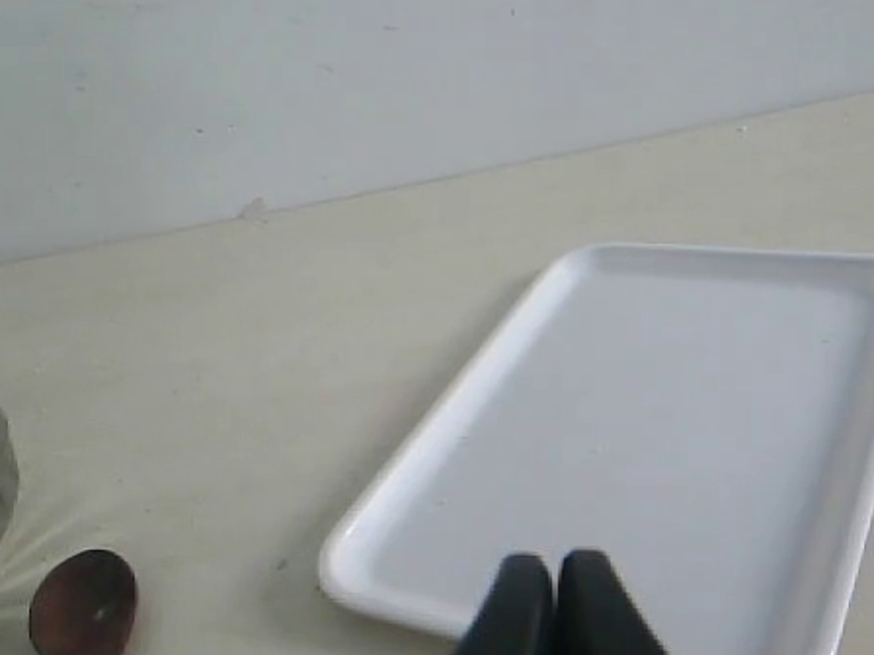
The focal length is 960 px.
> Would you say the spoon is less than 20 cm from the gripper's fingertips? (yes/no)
no
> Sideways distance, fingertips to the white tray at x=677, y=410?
right: 5.6 cm
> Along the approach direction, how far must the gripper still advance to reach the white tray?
about 28.6 cm
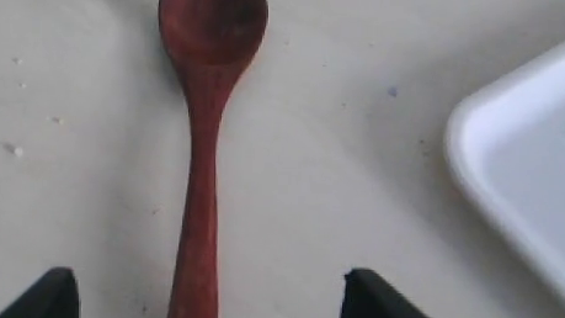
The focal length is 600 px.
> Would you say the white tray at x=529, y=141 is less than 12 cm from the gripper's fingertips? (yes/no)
no
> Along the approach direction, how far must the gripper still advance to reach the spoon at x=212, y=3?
about 14.2 cm
